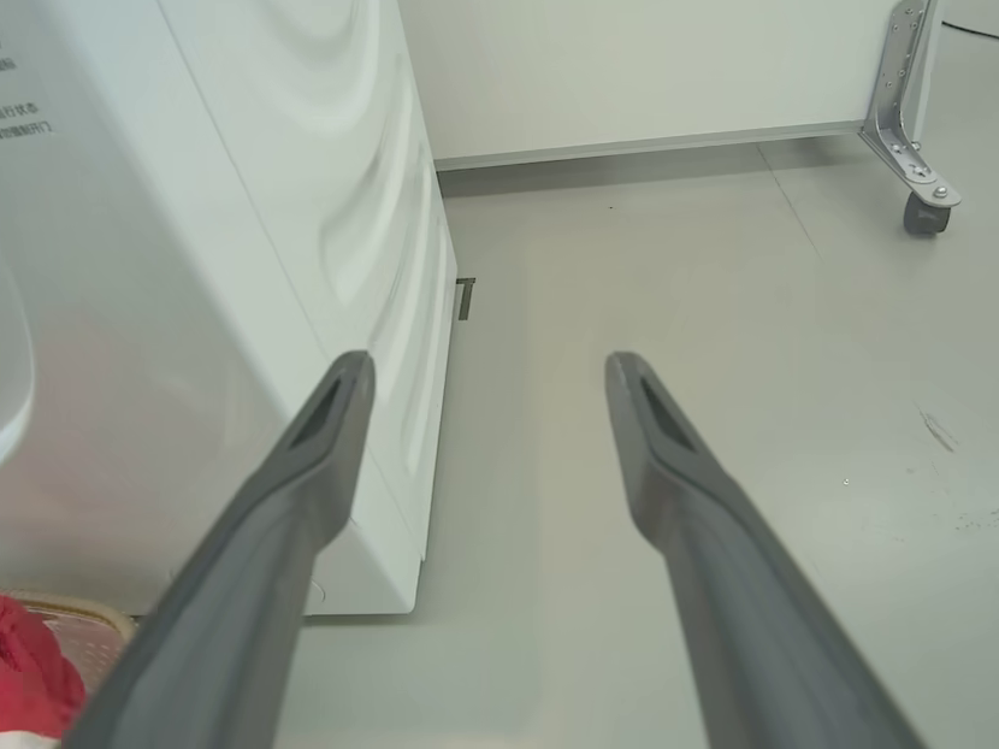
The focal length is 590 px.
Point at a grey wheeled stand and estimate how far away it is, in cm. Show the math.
Location: (933, 196)
Endpoints: (886, 33), (923, 235)
Span in the image = sqrt((923 - 886)^2 + (235 - 33)^2) = 205 px
Physical span: about 25.7 cm
Distance = focal length * physical span / span in the image = 590 * 25.7 / 205 = 74.0 cm
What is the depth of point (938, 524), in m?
0.47
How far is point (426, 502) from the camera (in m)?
0.52
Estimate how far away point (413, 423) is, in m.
0.50
